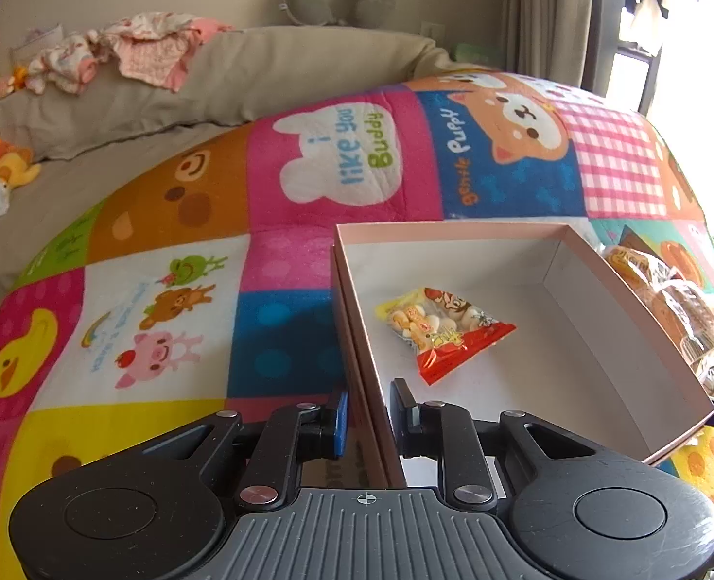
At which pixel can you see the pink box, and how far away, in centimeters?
(461, 233), 24.5 cm
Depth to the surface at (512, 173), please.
~37.6 cm.
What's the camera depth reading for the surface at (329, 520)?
~5.3 cm.
